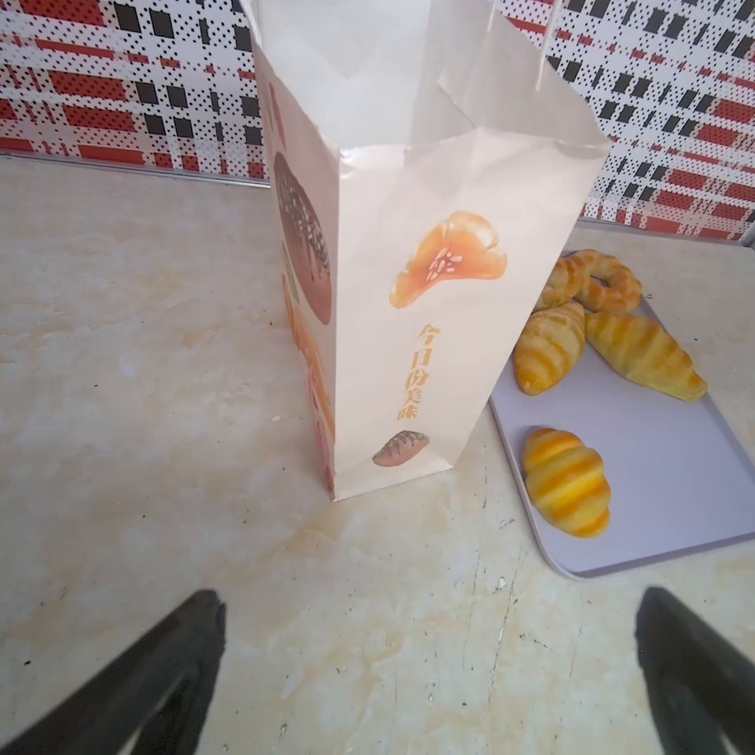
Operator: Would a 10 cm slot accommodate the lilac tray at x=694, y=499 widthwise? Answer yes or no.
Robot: No
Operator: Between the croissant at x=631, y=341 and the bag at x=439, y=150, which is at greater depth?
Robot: The croissant
